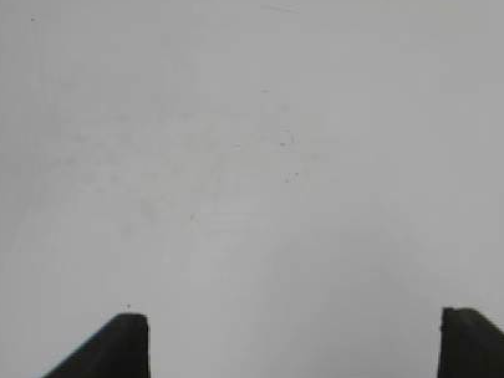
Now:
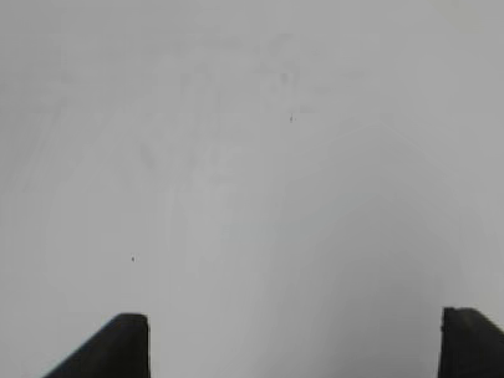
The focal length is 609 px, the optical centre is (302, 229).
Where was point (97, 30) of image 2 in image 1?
[110, 94]
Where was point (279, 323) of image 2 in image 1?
[267, 373]
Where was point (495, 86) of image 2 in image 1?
[480, 160]
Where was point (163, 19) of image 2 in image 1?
[173, 87]
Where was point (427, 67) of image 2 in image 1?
[416, 141]
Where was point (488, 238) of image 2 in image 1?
[472, 299]
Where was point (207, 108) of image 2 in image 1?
[208, 168]
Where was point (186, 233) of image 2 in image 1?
[181, 282]
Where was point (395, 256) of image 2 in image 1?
[382, 312]
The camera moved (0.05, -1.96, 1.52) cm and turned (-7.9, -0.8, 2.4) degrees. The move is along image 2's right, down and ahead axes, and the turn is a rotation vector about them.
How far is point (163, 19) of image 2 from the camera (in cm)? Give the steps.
Same point in image 1: (173, 87)
Lens distortion: small
With the camera's turn undone = (173, 87) rotated by (7.9, 0.8, -2.4) degrees = (169, 1)
Disparity in y = 1 - 19 = -18 px
Pixels from centre = 1 - 229 = -228 px
Depth = (focal length · move down - pixels from centre · move ahead) / disparity = (609 · (-1.96) - (-228) · 1.52) / (-18) = (-1193.64 - (-346.56)) / (-18) = -847.08 / (-18) = 47.1 cm
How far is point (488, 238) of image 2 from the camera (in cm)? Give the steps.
Same point in image 1: (472, 299)
Lens distortion: small
With the camera's turn undone = (472, 299) rotated by (7.9, 0.8, -2.4) degrees = (481, 208)
Disparity in y = 208 - 238 = -30 px
Pixels from centre = 208 - 229 = -21 px
Depth = (focal length · move down - pixels from centre · move ahead) / disparity = (609 · (-1.96) - (-21) · 1.52) / (-30) = (-1193.64 - (-31.92)) / (-30) = -1161.72 / (-30) = 38.7 cm
